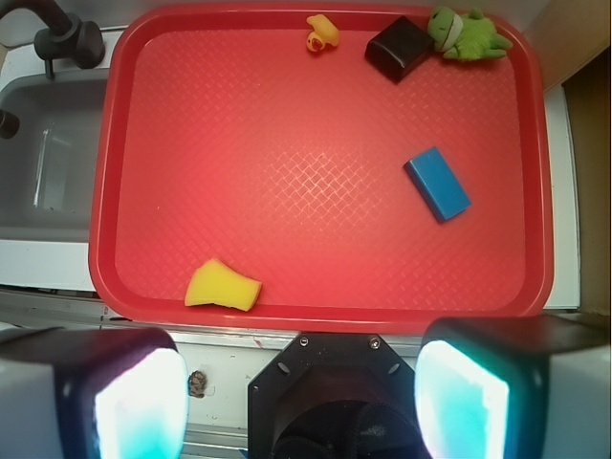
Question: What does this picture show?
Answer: It shows a top-down view of a red tray holding a few small toys and blocks beside a sink, with a gripper at the bottom edge.

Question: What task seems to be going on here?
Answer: Possibly picking up objects from a tray

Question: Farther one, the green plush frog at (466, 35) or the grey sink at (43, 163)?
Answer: I'd go with the grey sink.

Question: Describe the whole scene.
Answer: A red tray with a textured surface sits next to a grey sink with a dark faucet. On the tray are a yellow curved piece, a blue block, a black block, a small yellow duck and a green soft toy. Parts of a gripper with bright glowing areas show along the bottom of the view.

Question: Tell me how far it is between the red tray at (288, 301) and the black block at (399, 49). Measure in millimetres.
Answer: Around 249 millimeters.

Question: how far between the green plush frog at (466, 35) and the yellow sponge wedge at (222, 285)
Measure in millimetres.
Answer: It's about 312 millimeters.

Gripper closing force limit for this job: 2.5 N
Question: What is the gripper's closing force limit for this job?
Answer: 2.5 N

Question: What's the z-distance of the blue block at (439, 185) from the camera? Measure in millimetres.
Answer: Roughly 273 millimeters from the viewpoint.

